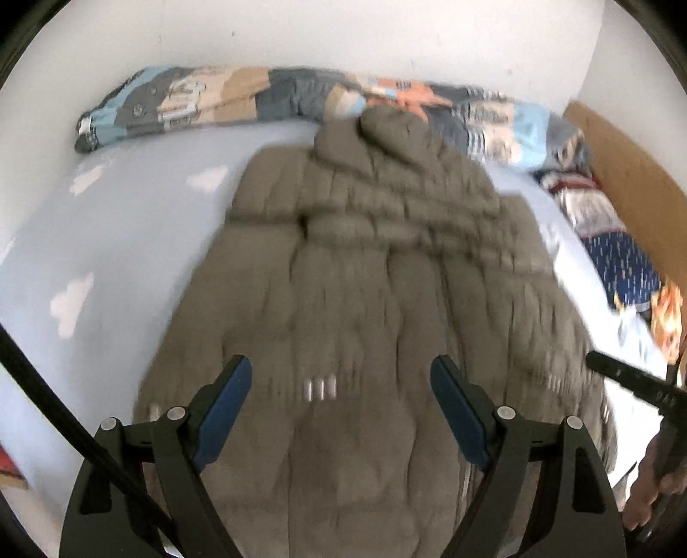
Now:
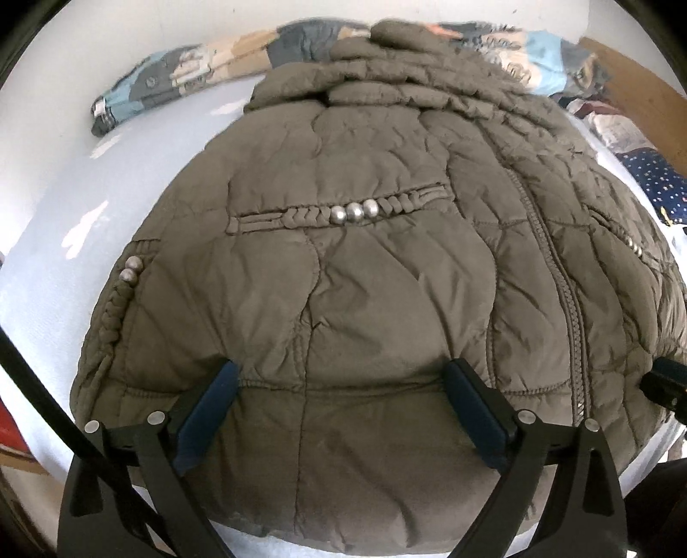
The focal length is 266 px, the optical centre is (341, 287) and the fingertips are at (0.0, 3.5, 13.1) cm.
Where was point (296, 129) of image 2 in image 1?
[275, 284]
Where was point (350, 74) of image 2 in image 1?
[330, 205]
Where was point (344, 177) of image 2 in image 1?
[313, 357]
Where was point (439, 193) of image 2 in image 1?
[384, 377]
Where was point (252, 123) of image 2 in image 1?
[235, 263]
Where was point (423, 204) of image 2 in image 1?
[370, 386]
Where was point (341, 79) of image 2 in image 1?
[322, 209]
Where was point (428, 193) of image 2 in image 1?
[375, 376]
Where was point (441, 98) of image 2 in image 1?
[412, 239]
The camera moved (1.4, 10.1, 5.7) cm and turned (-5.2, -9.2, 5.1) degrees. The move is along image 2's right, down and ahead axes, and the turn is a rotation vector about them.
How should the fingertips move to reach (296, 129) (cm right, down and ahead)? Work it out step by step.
In image 1: (275, 284)
Lens distortion: too large to triangulate
Depth ≈ 18.0 cm
Right of the camera ≈ -3.6 cm
Down from the camera ≈ -12.4 cm
Offset = (right, down, depth) - fingertips = (-3.6, -12.4, 18.0) - (0.0, 3.5, 13.1) = (-3.6, -15.9, 4.9) cm
Between the fingers? no
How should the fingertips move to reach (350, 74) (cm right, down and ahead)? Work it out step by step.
In image 1: (330, 205)
Lens distortion: too large to triangulate
Depth ≈ 20.4 cm
Right of the camera ≈ 0.9 cm
Down from the camera ≈ -21.7 cm
Offset = (right, down, depth) - fingertips = (0.9, -21.7, 20.4) - (0.0, 3.5, 13.1) = (0.9, -25.2, 7.3) cm
Between the fingers? no
